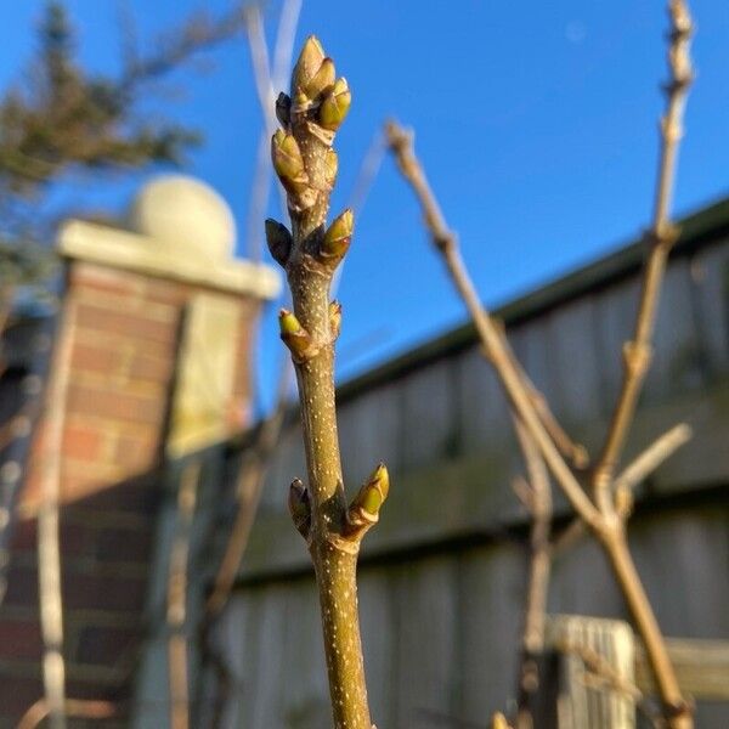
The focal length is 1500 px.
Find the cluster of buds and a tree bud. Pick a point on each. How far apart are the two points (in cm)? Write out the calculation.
Cluster of buds: pixel (310, 153), depth ≈ 25.3 cm
Tree bud: pixel (300, 507), depth ≈ 25.8 cm
Gap in the image plane ≈ 6.0 cm
Depth gap = 25.8 − 25.3 = 0.5 cm
Total distance = √(gap in the image plane² + depth gap²) = √(6.0² + 0.5²) = 6.0 cm
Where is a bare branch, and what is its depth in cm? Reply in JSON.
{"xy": [52, 521], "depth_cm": 71.5}
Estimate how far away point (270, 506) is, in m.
0.763
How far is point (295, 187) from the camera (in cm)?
25.1
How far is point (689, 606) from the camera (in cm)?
49.6
